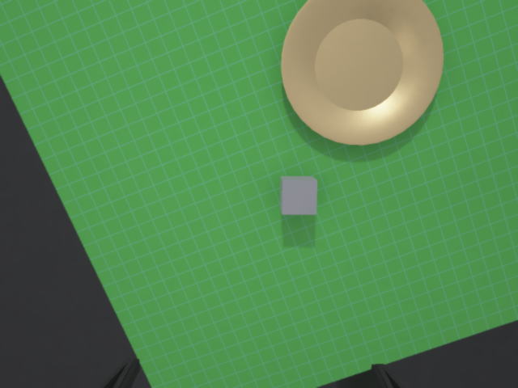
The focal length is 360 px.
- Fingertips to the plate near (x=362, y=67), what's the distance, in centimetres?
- 32.5 centimetres
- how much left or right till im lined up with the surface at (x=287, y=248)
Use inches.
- right 1.3 inches
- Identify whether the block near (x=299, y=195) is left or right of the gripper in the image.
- right
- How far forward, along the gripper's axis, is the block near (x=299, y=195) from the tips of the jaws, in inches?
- 9.5 inches
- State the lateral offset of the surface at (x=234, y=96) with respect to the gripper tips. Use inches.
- left 1.0 inches
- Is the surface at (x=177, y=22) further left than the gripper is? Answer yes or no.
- yes
